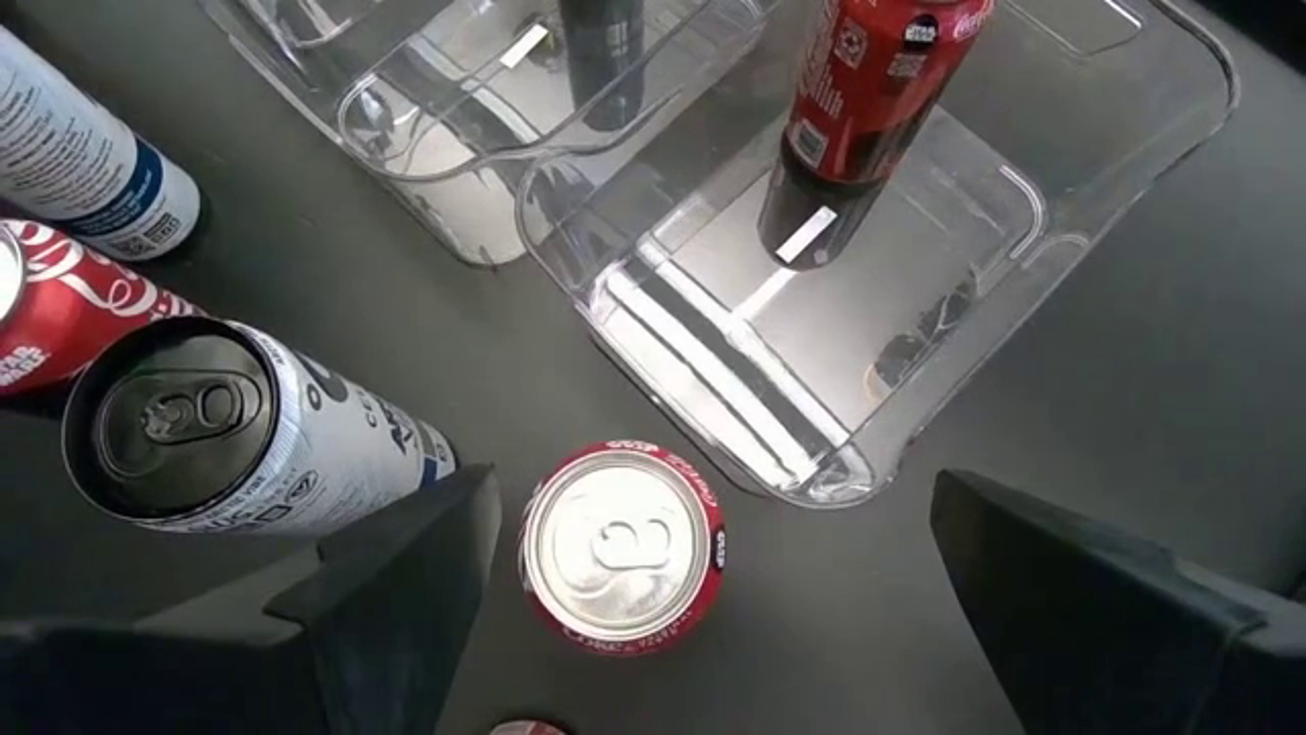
Q1. Suppose the dark-topped silver can at pixel (176, 427) and the red can at pixel (619, 550) trade spots. Would the dark-topped silver can at pixel (176, 427) then be the one farther right in the image?
A1. yes

Q2. Which of the two gets the larger horizontal pixel coordinate, the dark-topped silver can at pixel (176, 427) or the red can at pixel (619, 550)?
A2. the red can

